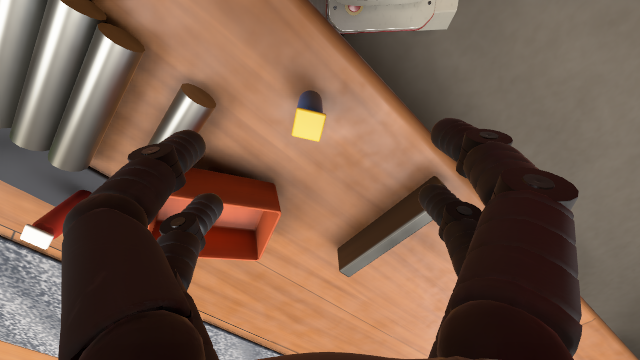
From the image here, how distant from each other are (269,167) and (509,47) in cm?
105.1

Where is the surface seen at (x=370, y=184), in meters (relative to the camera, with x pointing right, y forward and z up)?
(0.066, 0.343, -0.006)

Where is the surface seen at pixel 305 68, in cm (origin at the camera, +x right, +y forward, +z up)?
(-1.5, 26.8, 11.4)

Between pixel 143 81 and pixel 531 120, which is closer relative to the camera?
pixel 143 81

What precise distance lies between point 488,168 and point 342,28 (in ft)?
2.350

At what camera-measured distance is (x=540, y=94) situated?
1.014m

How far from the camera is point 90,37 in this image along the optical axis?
231mm

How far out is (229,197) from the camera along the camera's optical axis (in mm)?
280

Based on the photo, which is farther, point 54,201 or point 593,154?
point 593,154

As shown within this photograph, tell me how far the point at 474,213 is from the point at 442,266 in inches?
14.13

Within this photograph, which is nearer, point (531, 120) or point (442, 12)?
point (442, 12)

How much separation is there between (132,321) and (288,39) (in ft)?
0.868

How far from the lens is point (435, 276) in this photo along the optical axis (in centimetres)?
44.1

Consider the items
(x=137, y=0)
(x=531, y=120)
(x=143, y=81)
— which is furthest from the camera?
(x=531, y=120)

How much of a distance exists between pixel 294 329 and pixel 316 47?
505 millimetres

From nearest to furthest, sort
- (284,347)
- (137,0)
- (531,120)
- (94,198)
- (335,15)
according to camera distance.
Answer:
1. (94,198)
2. (137,0)
3. (284,347)
4. (335,15)
5. (531,120)

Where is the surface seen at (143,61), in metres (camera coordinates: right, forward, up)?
(-0.177, 0.263, 0.119)

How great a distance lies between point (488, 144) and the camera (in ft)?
0.308

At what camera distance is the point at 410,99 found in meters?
1.019

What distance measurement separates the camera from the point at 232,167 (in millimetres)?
327

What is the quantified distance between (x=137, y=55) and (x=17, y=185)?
260 millimetres

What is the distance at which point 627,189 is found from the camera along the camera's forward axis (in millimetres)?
1253

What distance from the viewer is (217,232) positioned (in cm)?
34.6
